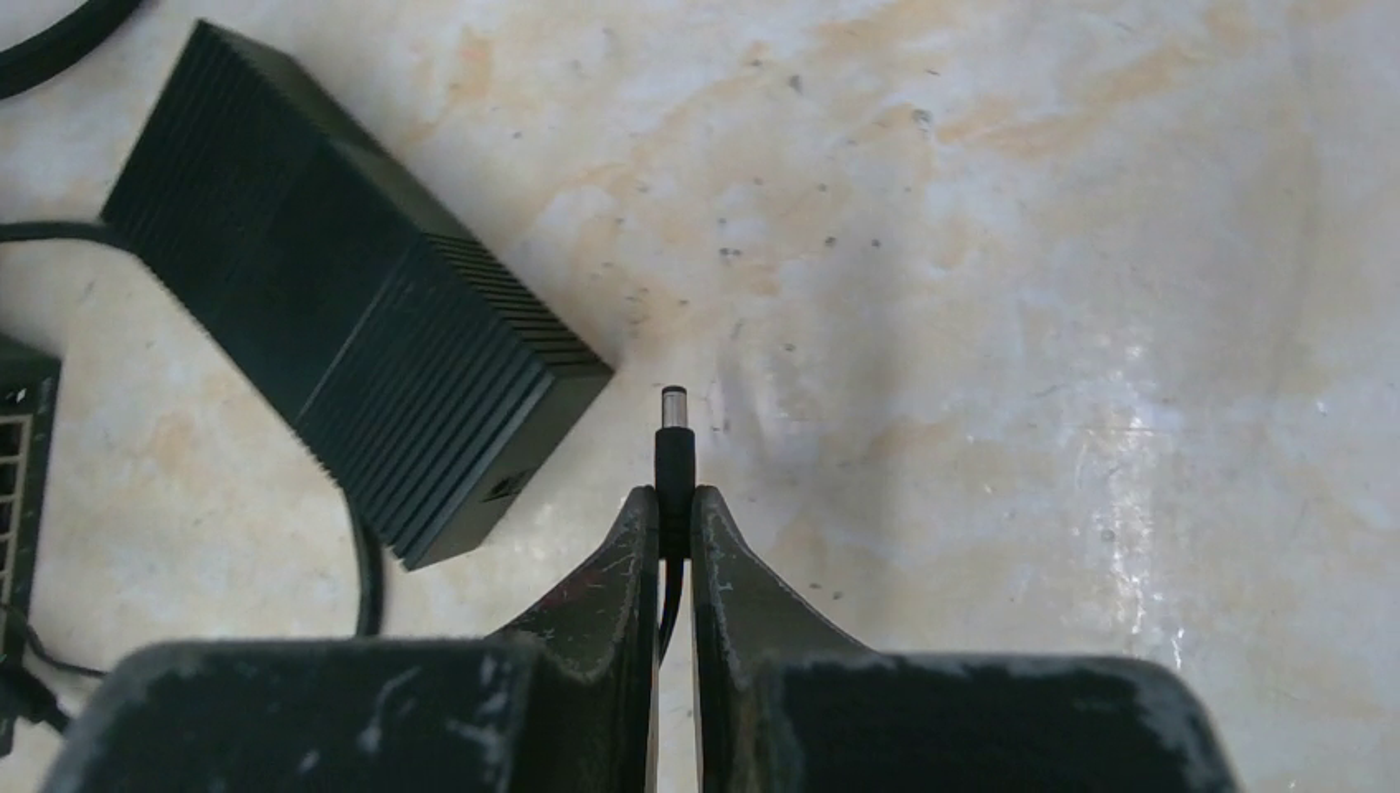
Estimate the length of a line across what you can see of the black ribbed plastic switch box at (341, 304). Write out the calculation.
Physical span ~ 14.3 cm
Opposite edges: (150, 118), (524, 482)
Span in pixels = sqrt((524 - 150)**2 + (482 - 118)**2) = 522 px
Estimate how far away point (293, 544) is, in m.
0.221
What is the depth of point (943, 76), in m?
0.153
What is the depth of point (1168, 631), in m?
0.147
